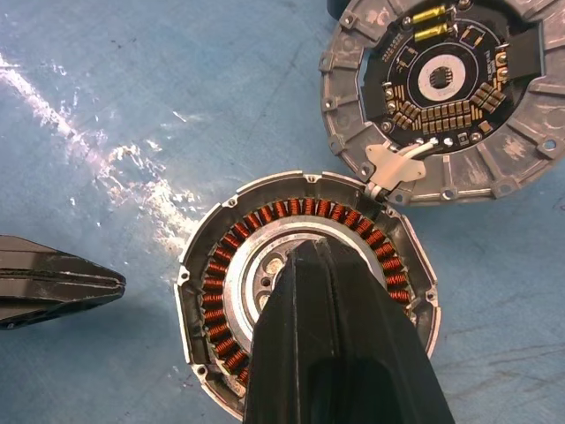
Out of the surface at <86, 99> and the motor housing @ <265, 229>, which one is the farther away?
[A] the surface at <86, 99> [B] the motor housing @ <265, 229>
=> A
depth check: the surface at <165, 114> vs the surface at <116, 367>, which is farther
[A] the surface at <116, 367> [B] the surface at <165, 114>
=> B
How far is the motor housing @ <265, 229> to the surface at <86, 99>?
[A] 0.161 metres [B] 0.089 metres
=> A
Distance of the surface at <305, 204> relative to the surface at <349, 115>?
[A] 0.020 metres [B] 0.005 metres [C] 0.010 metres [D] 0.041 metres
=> D
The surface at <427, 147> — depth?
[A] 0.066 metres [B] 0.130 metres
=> B
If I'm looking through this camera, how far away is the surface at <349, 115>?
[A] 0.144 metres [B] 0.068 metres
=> A
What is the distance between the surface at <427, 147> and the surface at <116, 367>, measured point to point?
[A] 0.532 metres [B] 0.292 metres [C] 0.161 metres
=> C
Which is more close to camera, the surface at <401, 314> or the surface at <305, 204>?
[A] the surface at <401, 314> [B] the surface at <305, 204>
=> A
